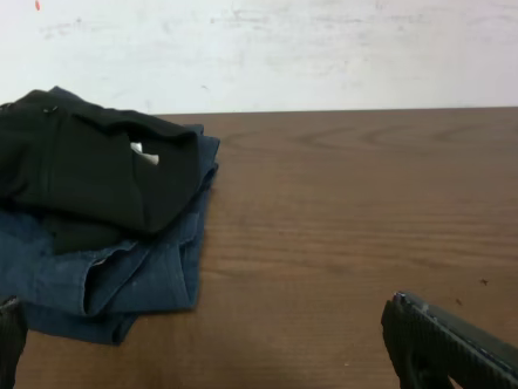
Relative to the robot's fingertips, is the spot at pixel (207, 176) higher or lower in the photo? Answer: The spot at pixel (207, 176) is higher in the photo.
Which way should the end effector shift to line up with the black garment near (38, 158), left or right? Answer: Confirmed: left.
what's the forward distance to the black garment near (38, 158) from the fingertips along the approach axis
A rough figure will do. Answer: Roughly 7 inches ahead of the tips.
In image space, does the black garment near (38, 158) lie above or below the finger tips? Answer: The black garment near (38, 158) appears above the finger tips in the picture.
